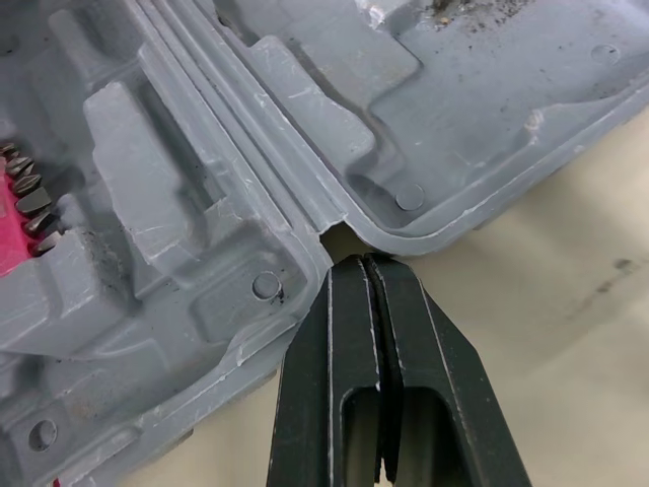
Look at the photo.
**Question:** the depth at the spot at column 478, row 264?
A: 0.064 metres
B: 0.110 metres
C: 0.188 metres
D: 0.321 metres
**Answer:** B

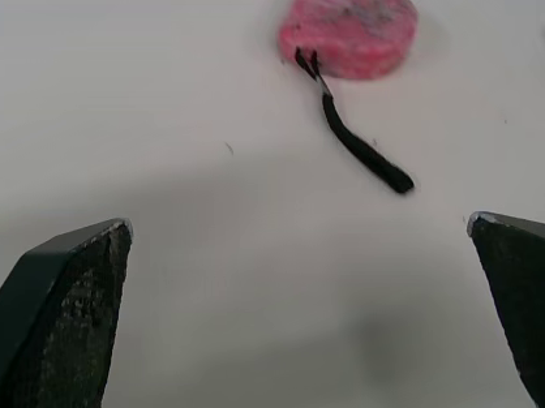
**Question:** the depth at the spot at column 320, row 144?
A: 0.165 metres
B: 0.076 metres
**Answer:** A

